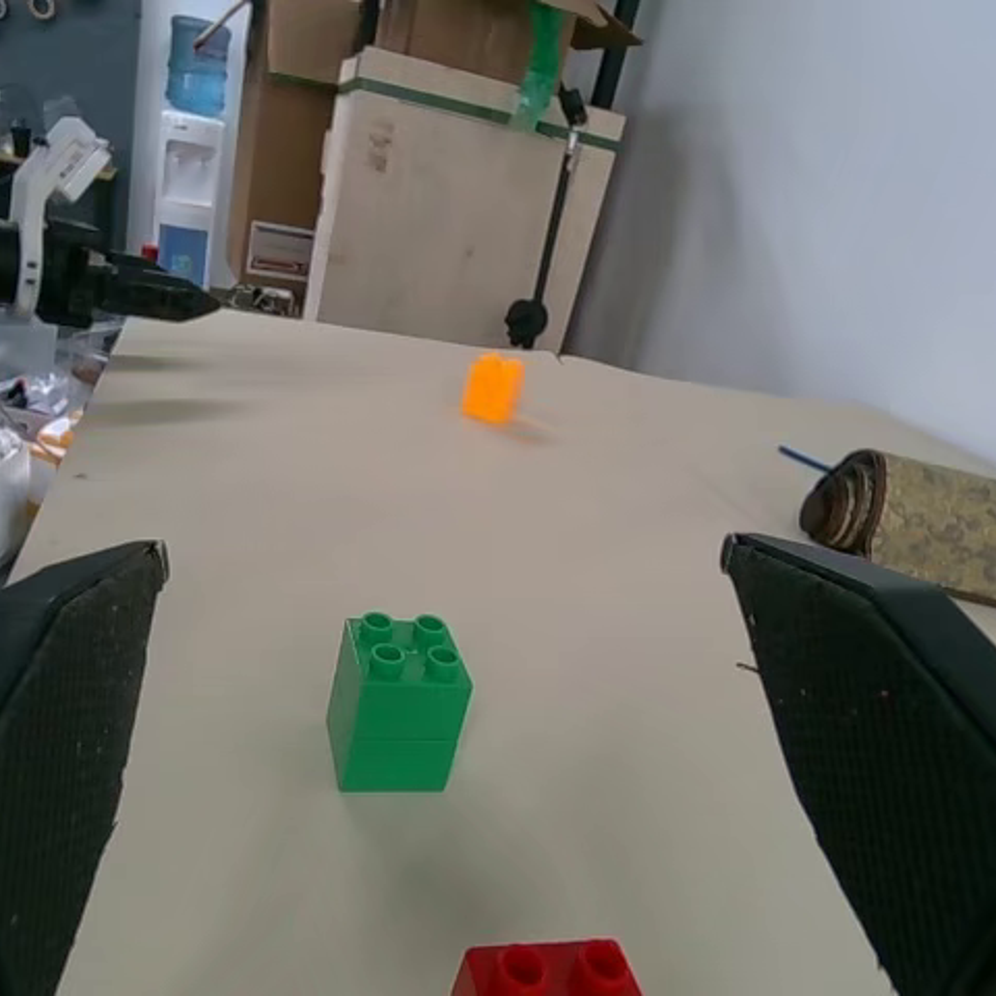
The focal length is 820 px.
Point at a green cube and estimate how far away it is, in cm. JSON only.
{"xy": [397, 704], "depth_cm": 22.5}
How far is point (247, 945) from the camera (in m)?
0.182
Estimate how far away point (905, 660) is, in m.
0.069
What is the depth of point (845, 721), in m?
0.077
